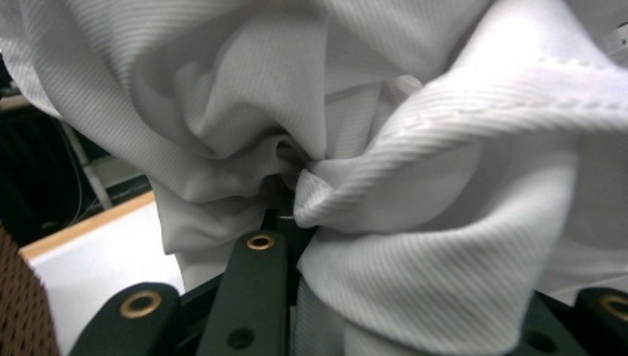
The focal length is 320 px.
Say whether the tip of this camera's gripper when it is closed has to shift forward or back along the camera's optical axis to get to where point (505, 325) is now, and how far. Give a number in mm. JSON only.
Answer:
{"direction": "back", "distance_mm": 58}

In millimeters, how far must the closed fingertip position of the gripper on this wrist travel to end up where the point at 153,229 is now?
378

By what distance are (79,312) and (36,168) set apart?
1428 millimetres

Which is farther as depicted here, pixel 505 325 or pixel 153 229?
pixel 153 229

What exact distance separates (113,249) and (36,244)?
14.0 centimetres

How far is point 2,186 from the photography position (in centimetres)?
125.2

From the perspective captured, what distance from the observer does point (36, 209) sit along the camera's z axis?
4.523ft

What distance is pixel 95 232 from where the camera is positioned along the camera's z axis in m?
0.43

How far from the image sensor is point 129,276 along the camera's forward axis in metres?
0.34

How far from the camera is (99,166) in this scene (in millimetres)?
1503

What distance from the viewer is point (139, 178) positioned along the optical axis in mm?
1681

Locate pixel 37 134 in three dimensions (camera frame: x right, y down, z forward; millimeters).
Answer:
(-1156, -184, 1333)

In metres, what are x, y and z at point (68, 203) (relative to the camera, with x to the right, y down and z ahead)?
(-1.132, 0.118, 1.470)

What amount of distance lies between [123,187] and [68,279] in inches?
56.70

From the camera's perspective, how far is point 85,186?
1.50 meters

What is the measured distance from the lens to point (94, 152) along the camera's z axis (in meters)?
1.48

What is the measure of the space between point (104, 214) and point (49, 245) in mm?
77

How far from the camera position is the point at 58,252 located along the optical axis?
402mm

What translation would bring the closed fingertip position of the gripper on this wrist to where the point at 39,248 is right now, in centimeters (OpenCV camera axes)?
(-37.4, 8.5, 30.9)

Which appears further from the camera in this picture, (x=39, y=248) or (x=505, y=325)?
(x=39, y=248)

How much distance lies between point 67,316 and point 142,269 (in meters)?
0.07

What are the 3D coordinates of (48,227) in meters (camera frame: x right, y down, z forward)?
(-1.180, 0.218, 1.413)

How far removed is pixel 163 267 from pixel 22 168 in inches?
56.58
